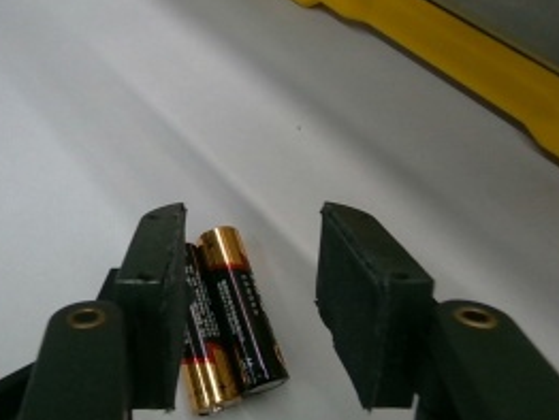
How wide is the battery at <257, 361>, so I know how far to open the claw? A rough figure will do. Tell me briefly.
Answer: About 13 millimetres, judging by the image.
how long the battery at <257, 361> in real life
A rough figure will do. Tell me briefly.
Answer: Roughly 49 millimetres at its longest.
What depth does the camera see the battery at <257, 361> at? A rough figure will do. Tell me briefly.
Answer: Approximately 124 millimetres.
